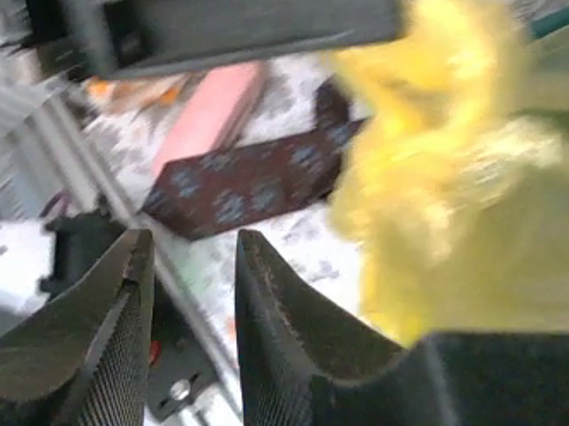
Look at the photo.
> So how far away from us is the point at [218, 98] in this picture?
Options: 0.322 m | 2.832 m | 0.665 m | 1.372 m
0.665 m
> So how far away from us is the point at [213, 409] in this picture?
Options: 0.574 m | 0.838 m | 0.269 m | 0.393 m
0.574 m
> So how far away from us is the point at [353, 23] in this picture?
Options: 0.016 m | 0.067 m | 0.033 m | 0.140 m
0.140 m
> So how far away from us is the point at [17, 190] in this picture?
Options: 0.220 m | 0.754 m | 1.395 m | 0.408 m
0.754 m
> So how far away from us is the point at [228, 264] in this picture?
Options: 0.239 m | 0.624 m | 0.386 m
0.624 m
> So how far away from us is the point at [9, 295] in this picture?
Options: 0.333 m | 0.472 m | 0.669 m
0.472 m
